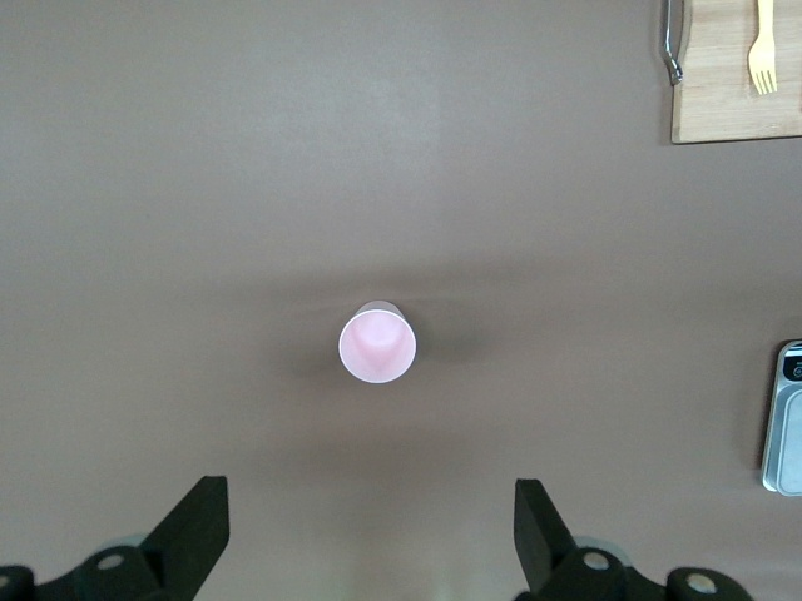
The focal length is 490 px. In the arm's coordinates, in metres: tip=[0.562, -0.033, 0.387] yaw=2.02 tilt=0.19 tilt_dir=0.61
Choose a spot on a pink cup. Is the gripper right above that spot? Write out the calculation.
Pink cup: pixel (377, 338)
Spot straight below the gripper: (384, 266)
Offset right in the picture ≈ -0.009 m
Offset up in the picture ≈ -0.065 m
Picture right, in the arm's axes = (cos(yaw), sin(yaw)) = (cos(2.02), sin(2.02)) = (-0.434, 0.901)
Picture up, in the arm's axes = (-sin(yaw), cos(yaw)) = (-0.901, -0.434)
Move = offset right · picture right + offset up · picture up = -0.009 · (-0.434, 0.901) + (-0.065) · (-0.901, -0.434) = (0.062, 0.020) m
New position = tip + move = (0.562, -0.033) + (0.062, 0.020) = (0.624, -0.013) m
Distance to move = √(0.062² + 0.020²) = 0.065 m
Lined up (within 0.02 m)? 0.065 ≥ 0.02, so no
